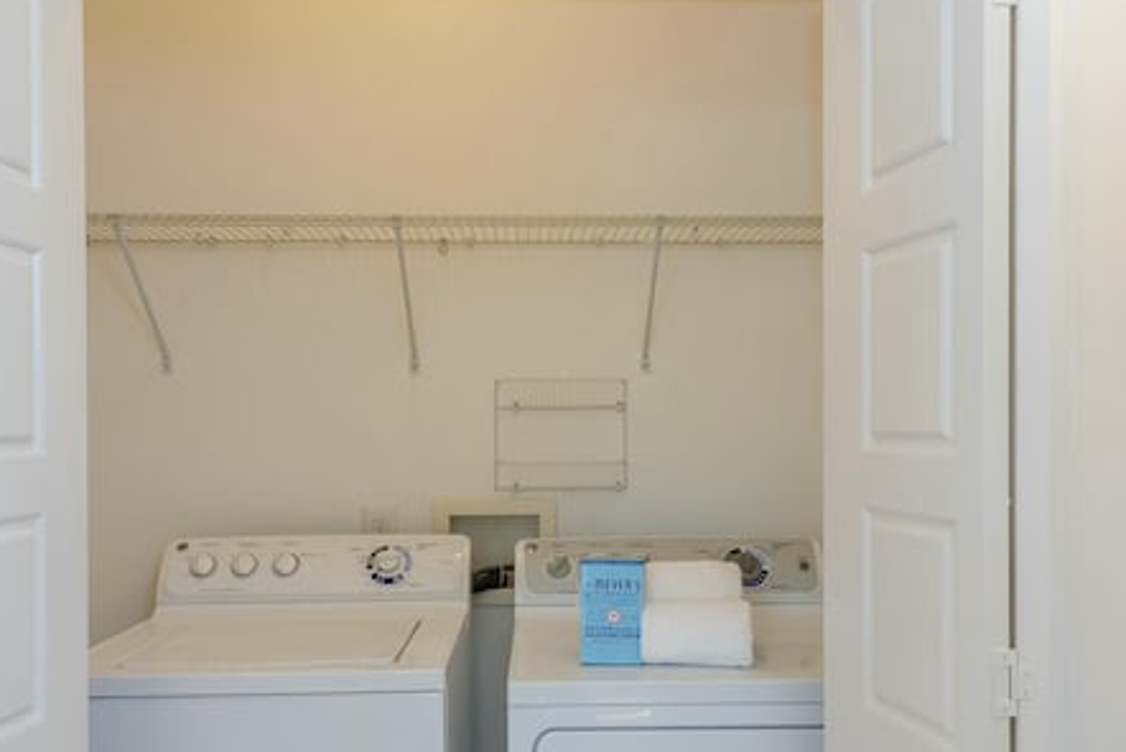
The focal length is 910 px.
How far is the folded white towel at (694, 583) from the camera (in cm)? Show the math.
Opposite edges: (645, 581), (742, 579)
Actual size ≈ 21.6 cm
Size in the image = sqrt((742 - 645)^2 + (581 - 579)^2) = 97 px
Distance = focal length * actual size / size in the image = 910 * 21.6 / 97 = 202.6 cm
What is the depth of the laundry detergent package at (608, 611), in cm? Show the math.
Opposite edges: (612, 556), (612, 666)
Actual size ≈ 22.9 cm
Size in the image = 666 - 556 = 110 px
Distance = focal length * actual size / size in the image = 910 * 22.9 / 110 = 189.4 cm
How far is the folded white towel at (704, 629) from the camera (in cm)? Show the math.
Opposite edges: (641, 633), (753, 633)
Actual size ≈ 23.1 cm
Size in the image = 753 - 641 = 112 px
Distance = focal length * actual size / size in the image = 910 * 23.1 / 112 = 187.7 cm
